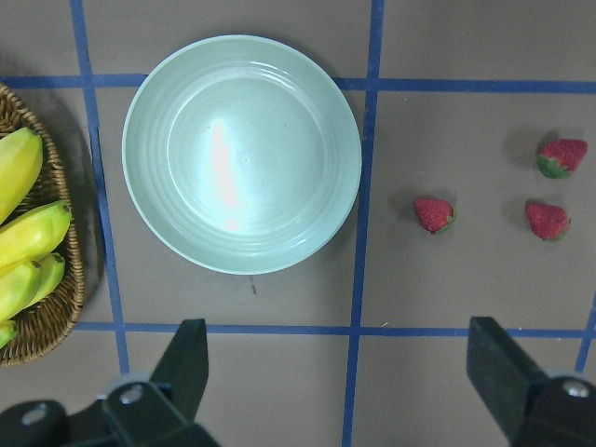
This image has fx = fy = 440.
### which way does the red strawberry at (560, 157) need to move to get to the plate at (240, 139)? left or right? Return JSON.
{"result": "left"}

### Hey, quick question: would the plate at (240, 139) be narrow enough for the gripper if the fingers open to 10 centimetres? Return JSON.
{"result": false}

